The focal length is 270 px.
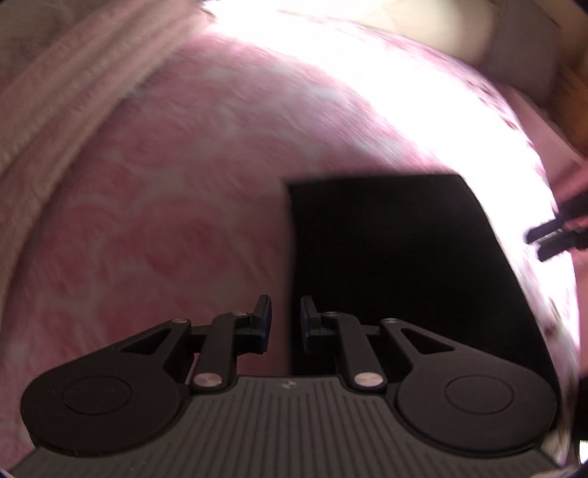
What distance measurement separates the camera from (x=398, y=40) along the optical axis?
61.1cm

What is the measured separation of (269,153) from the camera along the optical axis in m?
0.319

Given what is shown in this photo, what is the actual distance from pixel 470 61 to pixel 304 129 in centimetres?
78.6

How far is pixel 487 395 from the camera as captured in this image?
0.154 feet

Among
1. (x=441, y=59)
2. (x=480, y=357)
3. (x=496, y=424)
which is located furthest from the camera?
(x=441, y=59)

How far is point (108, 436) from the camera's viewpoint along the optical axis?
0.119ft

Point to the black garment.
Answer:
(397, 272)

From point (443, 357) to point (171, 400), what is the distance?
7.2 centimetres

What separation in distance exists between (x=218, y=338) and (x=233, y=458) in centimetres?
4.8

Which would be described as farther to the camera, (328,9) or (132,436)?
(328,9)

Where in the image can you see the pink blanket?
[165, 221]

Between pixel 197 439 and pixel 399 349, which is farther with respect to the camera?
pixel 399 349

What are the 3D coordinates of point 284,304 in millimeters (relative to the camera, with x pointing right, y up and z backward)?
(-8, -53, -242)

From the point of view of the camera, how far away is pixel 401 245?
0.276 m

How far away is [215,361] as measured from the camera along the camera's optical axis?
2.79 inches

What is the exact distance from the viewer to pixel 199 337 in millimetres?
90

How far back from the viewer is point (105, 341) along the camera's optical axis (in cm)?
20.8

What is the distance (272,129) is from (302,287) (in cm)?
21.6

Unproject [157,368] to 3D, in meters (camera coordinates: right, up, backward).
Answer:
(-0.037, -0.033, -0.063)
